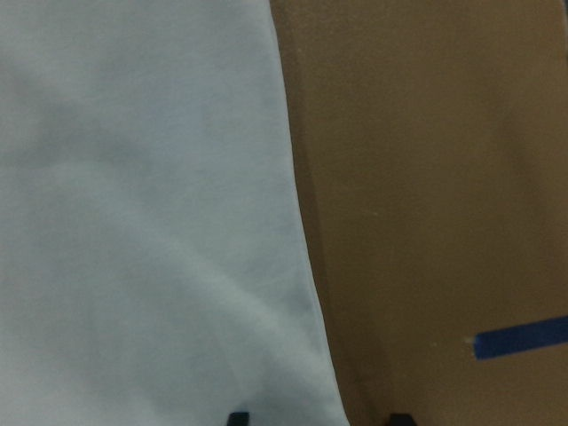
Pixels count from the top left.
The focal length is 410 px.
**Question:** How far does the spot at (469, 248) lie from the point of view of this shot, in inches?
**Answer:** 6.0 inches.

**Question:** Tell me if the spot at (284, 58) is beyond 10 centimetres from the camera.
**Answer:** Yes.

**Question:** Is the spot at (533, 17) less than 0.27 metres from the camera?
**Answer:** Yes.

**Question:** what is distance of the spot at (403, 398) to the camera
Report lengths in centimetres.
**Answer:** 15.1 centimetres.

